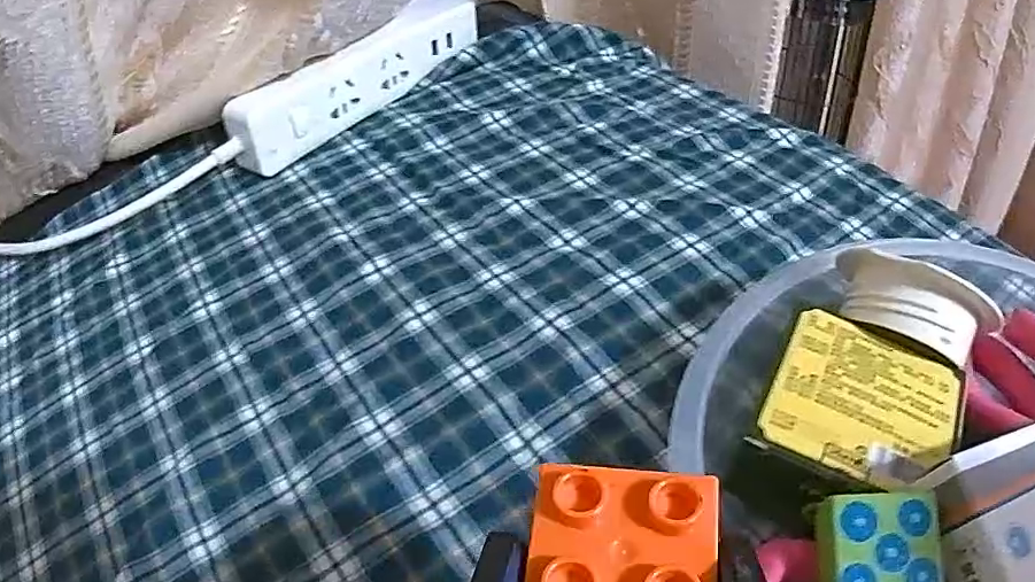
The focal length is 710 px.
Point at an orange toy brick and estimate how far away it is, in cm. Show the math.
Position in the image: (622, 545)
Edges: (527, 559), (716, 575)
Apparent size = sqrt((716 - 527)**2 + (575 - 559)**2) = 190 px
Physical size ~ 3.1 cm
Depth = focal length * physical size / apparent size = 710 * 3.1 / 190 = 11.6 cm
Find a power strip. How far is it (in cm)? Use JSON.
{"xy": [290, 116], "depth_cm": 34.9}
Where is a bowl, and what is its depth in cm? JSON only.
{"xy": [736, 359], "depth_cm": 22.7}
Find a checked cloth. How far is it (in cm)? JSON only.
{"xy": [187, 458], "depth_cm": 22.8}
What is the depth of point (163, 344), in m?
0.268
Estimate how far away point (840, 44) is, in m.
0.589
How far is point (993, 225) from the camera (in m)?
1.396
